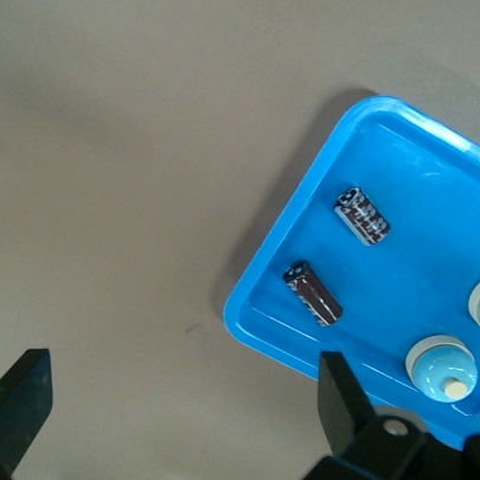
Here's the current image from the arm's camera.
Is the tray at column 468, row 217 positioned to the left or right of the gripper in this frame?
right
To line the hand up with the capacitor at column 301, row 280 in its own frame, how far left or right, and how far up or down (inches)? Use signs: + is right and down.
[+3.6, +1.2]
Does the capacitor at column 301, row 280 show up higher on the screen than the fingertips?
yes
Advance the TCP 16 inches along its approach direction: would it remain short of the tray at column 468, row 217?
no
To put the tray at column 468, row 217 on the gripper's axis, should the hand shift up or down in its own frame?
up
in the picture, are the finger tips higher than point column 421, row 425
yes
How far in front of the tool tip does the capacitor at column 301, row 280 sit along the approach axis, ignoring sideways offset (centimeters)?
25.2
